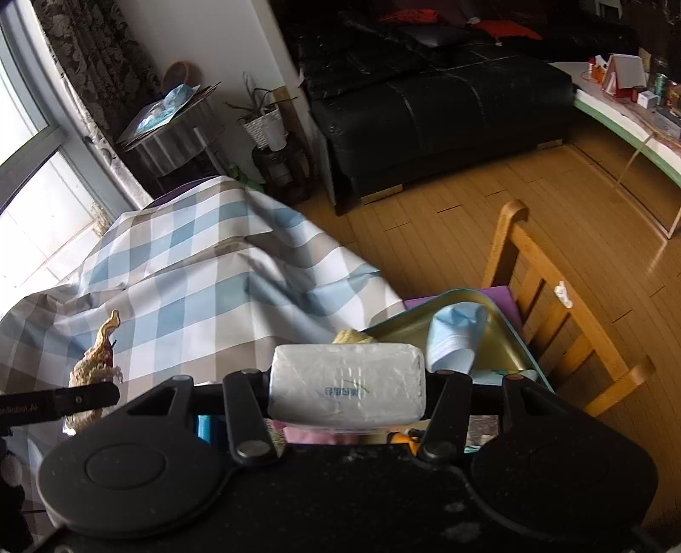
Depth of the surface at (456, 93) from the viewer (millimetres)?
around 833 millimetres

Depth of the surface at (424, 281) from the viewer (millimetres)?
around 850 millimetres

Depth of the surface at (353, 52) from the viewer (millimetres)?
around 928 millimetres

